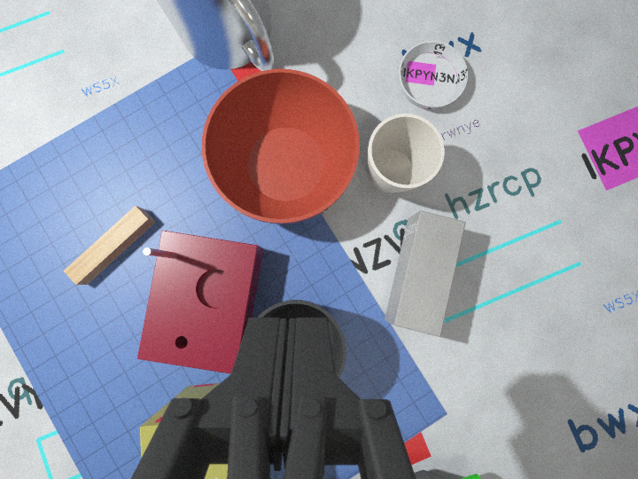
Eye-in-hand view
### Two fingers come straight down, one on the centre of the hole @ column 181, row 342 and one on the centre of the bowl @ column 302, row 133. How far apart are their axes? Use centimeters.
15.1 cm.

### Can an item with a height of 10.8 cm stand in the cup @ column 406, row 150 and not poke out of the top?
No.

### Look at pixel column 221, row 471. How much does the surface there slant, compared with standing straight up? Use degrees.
90°.

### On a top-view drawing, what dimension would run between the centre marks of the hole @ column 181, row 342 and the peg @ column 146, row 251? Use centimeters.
6.0 cm.

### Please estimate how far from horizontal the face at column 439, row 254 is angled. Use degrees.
0°.

